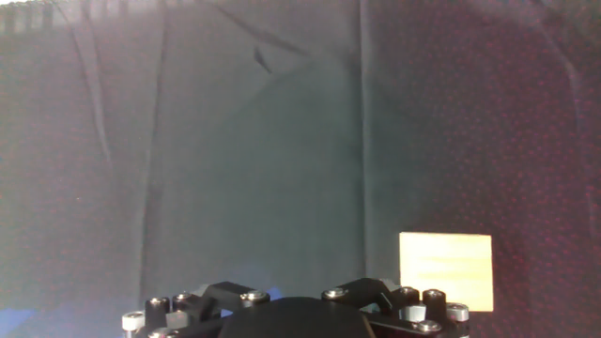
depth from camera for point (59, 32)
Roughly is fine.
Answer:
445 mm
What's the z-distance of point (450, 53) from the camera? Roughly is fine.
Answer:
431 mm
What's the depth to point (290, 284)? Roughly is fine.
Answer:
395 mm
How far away does point (364, 224) sit from the point where this was shot? Roughly is fine.
Answer:
403 mm
How far is point (496, 105) to point (364, 224)? Roughly is fine.
Answer:
176 mm
Camera-to-point (496, 105) range? Roughly is fine.
Answer:
420 mm
